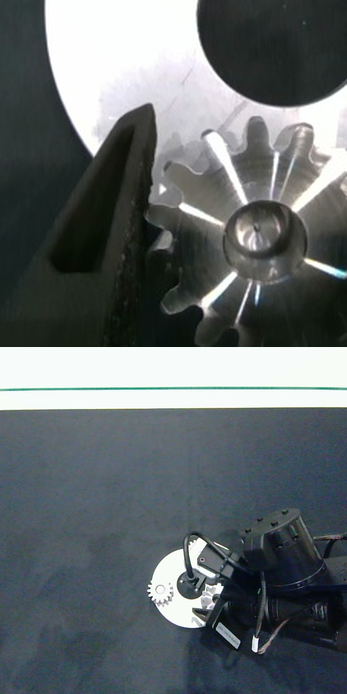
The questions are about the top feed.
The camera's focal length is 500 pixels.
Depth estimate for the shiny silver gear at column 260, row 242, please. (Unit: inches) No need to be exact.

4 inches.

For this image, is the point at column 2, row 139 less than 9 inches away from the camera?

Yes.

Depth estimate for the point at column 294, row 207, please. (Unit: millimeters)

95 millimeters.

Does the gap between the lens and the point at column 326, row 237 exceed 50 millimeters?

Yes.

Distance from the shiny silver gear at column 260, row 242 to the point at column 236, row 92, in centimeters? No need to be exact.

5 centimeters.

